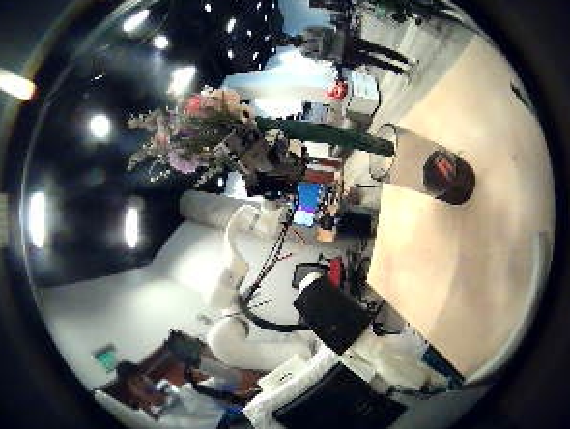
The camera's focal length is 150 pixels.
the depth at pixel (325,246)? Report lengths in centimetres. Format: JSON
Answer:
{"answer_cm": 269.7}
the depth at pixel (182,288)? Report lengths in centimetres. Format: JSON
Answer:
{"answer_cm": 170.2}
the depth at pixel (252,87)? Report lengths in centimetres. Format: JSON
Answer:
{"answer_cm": 285.1}
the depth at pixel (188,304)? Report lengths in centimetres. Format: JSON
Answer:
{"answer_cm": 153.4}
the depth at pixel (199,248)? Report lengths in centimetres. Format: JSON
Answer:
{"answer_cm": 234.6}
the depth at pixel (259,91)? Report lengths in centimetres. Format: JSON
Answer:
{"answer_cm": 298.9}
